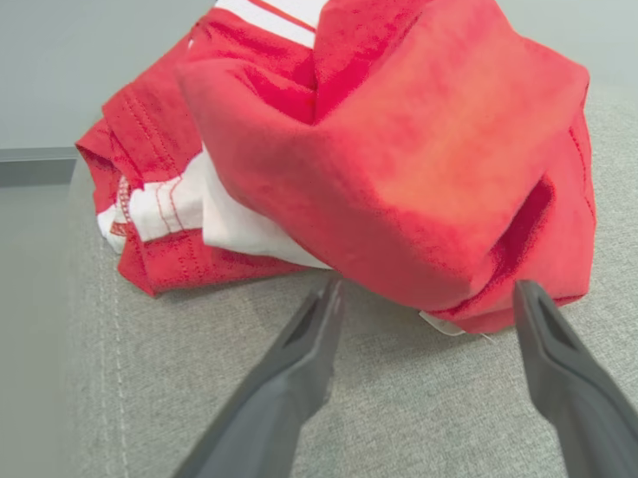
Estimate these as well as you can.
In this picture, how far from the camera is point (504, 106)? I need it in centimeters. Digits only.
13
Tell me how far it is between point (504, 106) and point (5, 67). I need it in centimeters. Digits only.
62
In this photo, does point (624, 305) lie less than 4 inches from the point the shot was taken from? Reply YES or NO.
NO.
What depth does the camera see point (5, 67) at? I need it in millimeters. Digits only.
565
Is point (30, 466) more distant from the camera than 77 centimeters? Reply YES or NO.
NO.
